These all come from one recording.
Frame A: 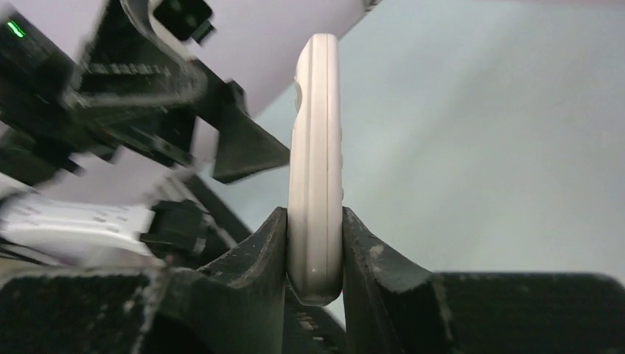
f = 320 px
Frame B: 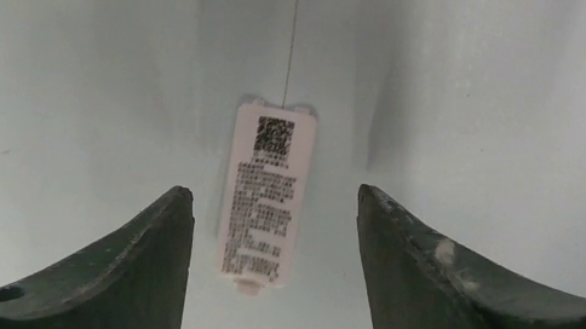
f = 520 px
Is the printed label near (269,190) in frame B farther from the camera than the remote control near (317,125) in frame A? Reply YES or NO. YES
